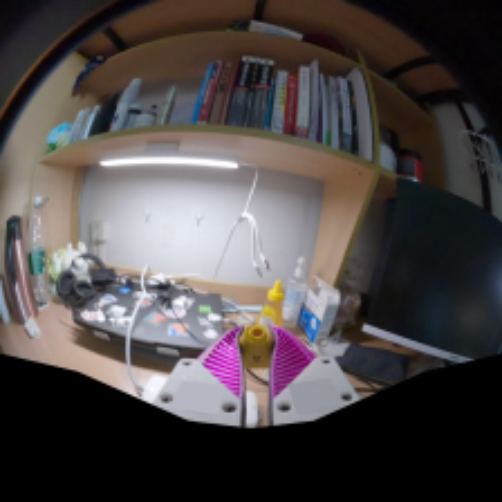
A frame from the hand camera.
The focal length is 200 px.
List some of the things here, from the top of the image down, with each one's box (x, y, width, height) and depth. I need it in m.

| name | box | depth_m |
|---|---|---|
| book | [226, 56, 29, 69] | 0.329 |
| book | [249, 58, 24, 72] | 0.324 |
| book | [296, 65, 13, 74] | 0.331 |
| book | [347, 67, 27, 94] | 0.313 |
| book | [271, 69, 18, 65] | 0.350 |
| book | [285, 74, 13, 60] | 0.348 |
| book | [327, 76, 14, 72] | 0.340 |
| book | [336, 76, 16, 76] | 0.326 |
| yellow squeeze bottle | [258, 280, 27, 47] | 0.464 |
| black laptop with stickers | [74, 285, 148, 71] | 0.375 |

